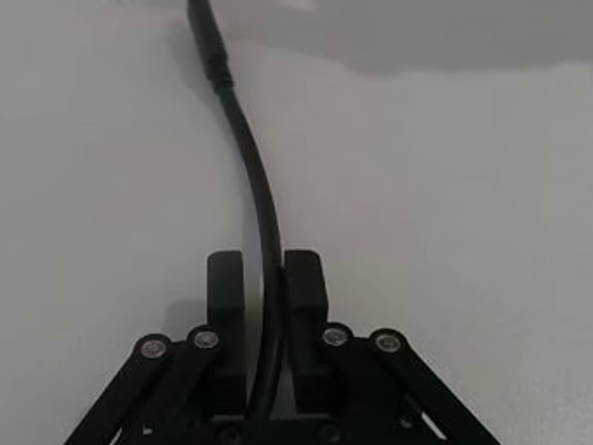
Of the spot at 505,317 and the plug at 202,25, the one sitting further away is the plug at 202,25.
Of the spot at 96,289 and the spot at 72,53, the one sitting further away is the spot at 72,53.
Of the spot at 141,218 and the spot at 61,378, the one sitting further away is the spot at 141,218.
Of the spot at 432,32 and the spot at 126,200, the one sitting further away is the spot at 432,32.
The spot at 96,289 and the spot at 61,378 are 26 mm apart.
